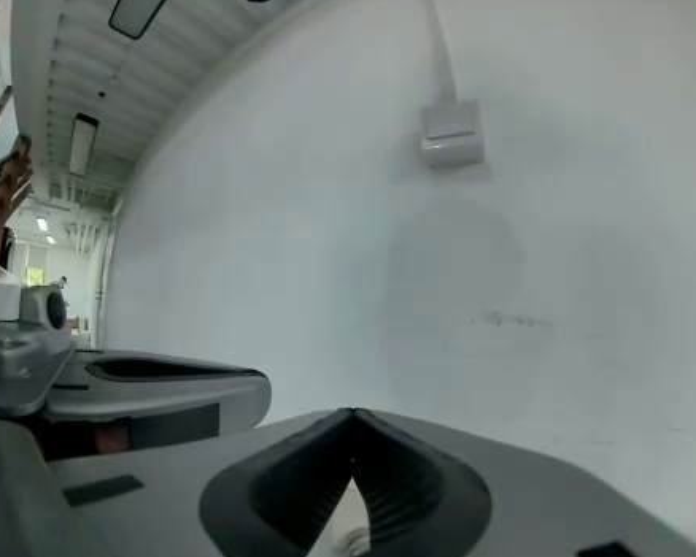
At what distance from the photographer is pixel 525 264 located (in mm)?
275

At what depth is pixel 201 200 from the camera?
2.519 feet

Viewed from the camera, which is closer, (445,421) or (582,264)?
(582,264)

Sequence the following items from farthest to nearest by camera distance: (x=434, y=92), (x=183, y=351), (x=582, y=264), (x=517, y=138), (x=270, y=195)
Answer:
(x=183, y=351) → (x=270, y=195) → (x=434, y=92) → (x=517, y=138) → (x=582, y=264)

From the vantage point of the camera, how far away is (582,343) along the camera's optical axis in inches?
8.77

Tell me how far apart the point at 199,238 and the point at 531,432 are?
940 millimetres

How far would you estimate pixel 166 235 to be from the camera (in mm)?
924

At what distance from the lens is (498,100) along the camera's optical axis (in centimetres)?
31.1

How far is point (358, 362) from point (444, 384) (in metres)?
0.140

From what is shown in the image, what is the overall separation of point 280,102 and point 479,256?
2.292 feet

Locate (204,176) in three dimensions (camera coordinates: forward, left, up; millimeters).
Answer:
(795, 536, 379)

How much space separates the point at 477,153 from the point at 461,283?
0.192m

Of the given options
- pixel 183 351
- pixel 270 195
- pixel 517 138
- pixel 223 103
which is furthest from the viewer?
pixel 223 103

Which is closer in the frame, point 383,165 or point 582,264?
point 582,264

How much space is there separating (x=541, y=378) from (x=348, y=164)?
0.478m

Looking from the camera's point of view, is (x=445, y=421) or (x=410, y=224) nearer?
(x=445, y=421)

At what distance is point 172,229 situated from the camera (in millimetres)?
887

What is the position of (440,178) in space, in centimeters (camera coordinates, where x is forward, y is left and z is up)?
(34.9, -14.5, 16.0)

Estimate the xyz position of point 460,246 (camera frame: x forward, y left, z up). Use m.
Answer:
(0.323, -0.160, 0.047)

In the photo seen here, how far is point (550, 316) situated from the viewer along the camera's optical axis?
0.820ft

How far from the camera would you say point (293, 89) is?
60.1cm

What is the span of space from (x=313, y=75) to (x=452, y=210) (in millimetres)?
581

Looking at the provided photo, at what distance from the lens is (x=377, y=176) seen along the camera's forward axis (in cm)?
40.9
